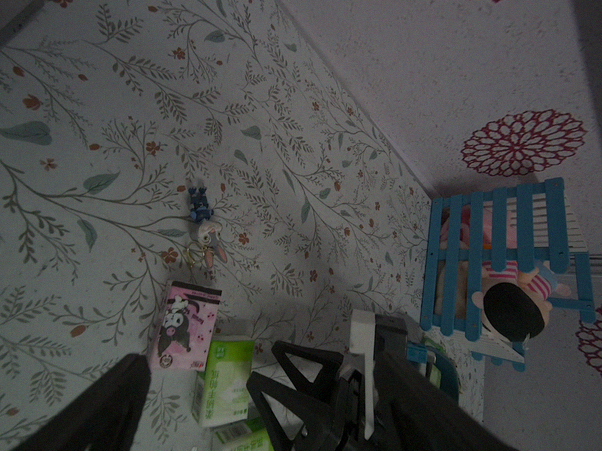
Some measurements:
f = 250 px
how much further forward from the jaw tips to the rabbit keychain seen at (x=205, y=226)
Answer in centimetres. 16.9
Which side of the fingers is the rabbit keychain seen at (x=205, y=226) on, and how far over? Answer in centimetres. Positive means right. -6.6
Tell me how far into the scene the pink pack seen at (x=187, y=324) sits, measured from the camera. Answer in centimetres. 24.0
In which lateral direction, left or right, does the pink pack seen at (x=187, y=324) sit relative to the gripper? left
